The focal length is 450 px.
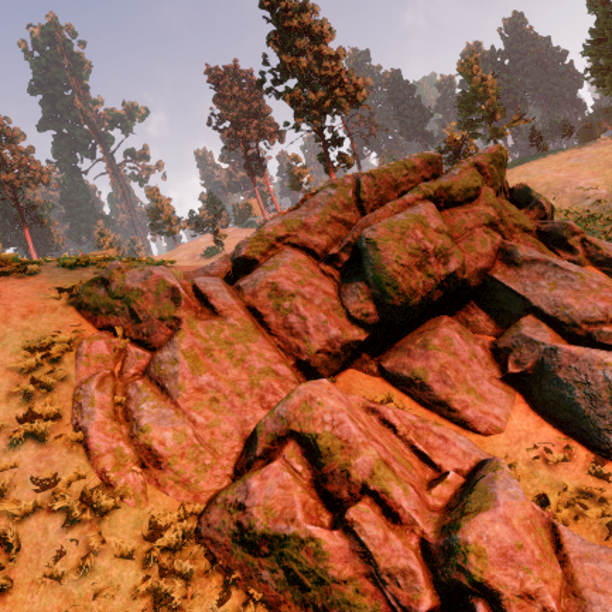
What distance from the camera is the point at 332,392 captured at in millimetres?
5839

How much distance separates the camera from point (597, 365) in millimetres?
6477

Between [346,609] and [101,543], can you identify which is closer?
[346,609]

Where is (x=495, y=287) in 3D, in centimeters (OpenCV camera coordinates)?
(382, -38, 880)

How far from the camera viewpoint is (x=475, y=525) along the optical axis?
418 centimetres

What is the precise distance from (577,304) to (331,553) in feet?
20.2

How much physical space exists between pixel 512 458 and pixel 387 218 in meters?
4.34

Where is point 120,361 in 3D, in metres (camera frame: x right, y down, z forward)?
(-2.85, 0.85, 7.33)

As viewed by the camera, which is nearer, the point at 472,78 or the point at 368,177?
the point at 368,177

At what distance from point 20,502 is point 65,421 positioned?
43.3 inches

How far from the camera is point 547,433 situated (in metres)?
6.69

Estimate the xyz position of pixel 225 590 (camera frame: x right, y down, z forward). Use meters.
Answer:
(-0.84, 3.04, 5.01)

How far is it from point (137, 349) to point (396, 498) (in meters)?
4.58

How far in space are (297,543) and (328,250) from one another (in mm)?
5269

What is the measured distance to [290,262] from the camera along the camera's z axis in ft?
26.6

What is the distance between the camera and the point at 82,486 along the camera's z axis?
5.79 metres

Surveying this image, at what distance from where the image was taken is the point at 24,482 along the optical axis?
18.7 ft

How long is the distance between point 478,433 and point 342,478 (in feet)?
9.52

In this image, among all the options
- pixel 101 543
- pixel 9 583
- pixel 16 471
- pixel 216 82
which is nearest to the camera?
pixel 9 583

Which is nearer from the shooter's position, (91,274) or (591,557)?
(591,557)

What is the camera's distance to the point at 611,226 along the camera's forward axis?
85.3ft

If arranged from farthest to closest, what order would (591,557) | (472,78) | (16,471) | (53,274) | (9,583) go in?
(472,78)
(53,274)
(16,471)
(9,583)
(591,557)

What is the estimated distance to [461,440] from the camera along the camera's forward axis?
6.47m
